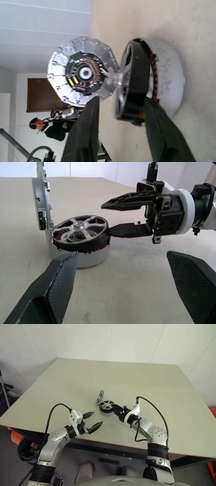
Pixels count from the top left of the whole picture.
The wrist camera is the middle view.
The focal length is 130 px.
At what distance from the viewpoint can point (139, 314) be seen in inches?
5.37

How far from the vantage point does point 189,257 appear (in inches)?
3.15

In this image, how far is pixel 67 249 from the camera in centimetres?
16.4

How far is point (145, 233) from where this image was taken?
0.192 meters

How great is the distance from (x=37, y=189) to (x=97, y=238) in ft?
0.274

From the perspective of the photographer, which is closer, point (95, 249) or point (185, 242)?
point (95, 249)

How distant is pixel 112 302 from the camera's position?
144 millimetres

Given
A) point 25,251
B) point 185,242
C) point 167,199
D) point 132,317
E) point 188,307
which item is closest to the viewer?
point 188,307

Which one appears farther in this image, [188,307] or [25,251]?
[25,251]

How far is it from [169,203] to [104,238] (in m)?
0.091

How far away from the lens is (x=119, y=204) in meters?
0.170

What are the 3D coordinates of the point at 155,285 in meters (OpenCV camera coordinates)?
(0.061, 0.055, 0.171)

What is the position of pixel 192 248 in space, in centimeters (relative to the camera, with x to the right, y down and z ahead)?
(16.4, 1.0, 25.8)

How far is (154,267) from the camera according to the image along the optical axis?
0.200m

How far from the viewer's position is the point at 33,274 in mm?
160

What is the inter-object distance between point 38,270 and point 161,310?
15.1 cm

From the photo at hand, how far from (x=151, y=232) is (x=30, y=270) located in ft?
0.554

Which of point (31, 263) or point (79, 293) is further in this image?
point (31, 263)

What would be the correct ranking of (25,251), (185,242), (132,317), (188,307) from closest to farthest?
(188,307) → (132,317) → (25,251) → (185,242)

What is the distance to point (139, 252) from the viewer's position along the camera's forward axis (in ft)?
0.743

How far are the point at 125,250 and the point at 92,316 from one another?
0.401ft

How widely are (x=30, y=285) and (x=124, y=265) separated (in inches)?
5.75

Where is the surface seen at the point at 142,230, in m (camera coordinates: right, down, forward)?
(0.050, -0.018, 0.194)
